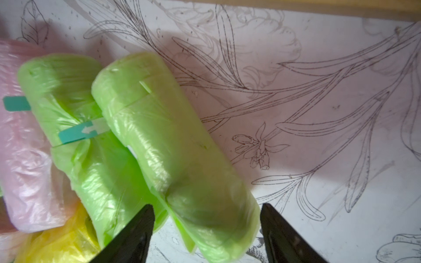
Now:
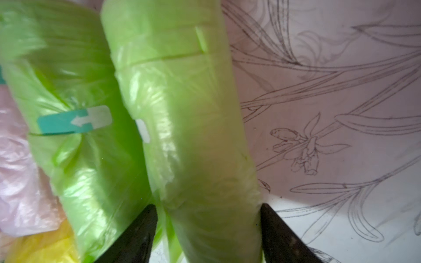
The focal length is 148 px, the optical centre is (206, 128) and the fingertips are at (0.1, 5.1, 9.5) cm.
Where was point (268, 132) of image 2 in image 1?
[230, 138]
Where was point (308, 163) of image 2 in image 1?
[262, 160]
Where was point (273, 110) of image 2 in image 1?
[232, 121]
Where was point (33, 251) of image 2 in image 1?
[42, 246]
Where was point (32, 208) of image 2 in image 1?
[44, 207]
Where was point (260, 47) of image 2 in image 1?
[218, 77]
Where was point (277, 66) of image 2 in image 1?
[232, 90]
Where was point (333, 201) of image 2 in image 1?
[284, 190]
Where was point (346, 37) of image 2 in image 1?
[275, 69]
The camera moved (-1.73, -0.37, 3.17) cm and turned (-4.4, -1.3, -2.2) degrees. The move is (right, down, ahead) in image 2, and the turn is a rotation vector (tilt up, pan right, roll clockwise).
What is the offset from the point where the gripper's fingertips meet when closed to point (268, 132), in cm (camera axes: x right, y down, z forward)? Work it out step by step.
Match in image 1: (230, 138)
Lens distortion: small
With the camera's turn undone = (230, 138) rotated by (4.4, 1.3, 2.2) degrees = (233, 128)
Disparity in x = 233 - 268 = -35 px
Pixels from centre = 233 - 206 = 27 px
Depth = (focal length * move right - pixels from centre * move ahead) / disparity = (148 * (-1.73) - 27 * 3.17) / (-35) = (-256.04 - 85.59) / (-35) = -341.63 / (-35) = 9.8 cm
Right of the camera = (x - centre x) * depth / focal length = (268 - 206) * 9.8 / 148 = 4.1 cm
Down from the camera = (y - centre y) * depth / focal length = (132 - 128) * 9.8 / 148 = 0.3 cm
From the fingertips = (right, down, depth) - fingertips = (4.1, 0.3, 9.8) - (0.1, 5.1, 9.5) = (4.0, -4.8, 0.3) cm
If I closed now, would that point be between the fingertips? no
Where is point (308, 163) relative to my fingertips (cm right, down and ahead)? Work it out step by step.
Match in image 1: (262, 160)
Lens distortion: small
With the camera's turn undone = (262, 160) rotated by (4.4, 1.3, 2.2) degrees = (264, 151)
Disparity in x = 264 - 308 = -44 px
Pixels from centre = 264 - 206 = 58 px
Depth = (focal length * move right - pixels from centre * move ahead) / disparity = (148 * (-1.73) - 58 * 3.17) / (-44) = (-256.04 - 183.86) / (-44) = -439.9 / (-44) = 10.0 cm
Right of the camera: about 6.9 cm
Down from the camera: about 2.2 cm
From the fingertips = (right, down, depth) - fingertips = (6.9, 2.2, 10.0) - (0.1, 5.1, 9.5) = (6.8, -2.9, 0.5) cm
If I closed now, would that point be between the fingertips? no
